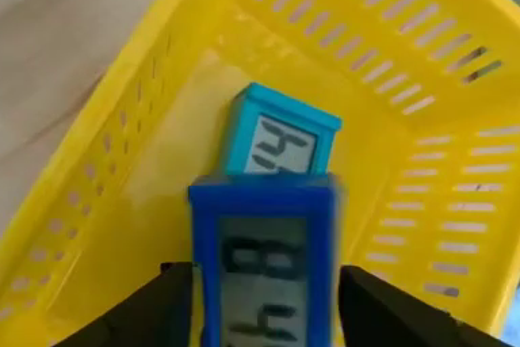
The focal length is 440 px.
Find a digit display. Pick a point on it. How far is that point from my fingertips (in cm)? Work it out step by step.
Where the fingertips would meet: pixel (264, 283), depth ≈ 11.0 cm
Digit display: pixel (266, 297), depth ≈ 10.6 cm
Ahead = object depth - fingertip depth = 10.6 - 11.0 = -0.4 cm
Right of the fingertips ≈ 0.0 cm
Down from the fingertips ≈ 0.3 cm
Total distance = √(ahead² + right² + down²) = √((-0.4)² + 0.0² + 0.3²) = 0.5 cm
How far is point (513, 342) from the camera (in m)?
0.16
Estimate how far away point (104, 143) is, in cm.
9.7
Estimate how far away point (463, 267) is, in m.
0.13
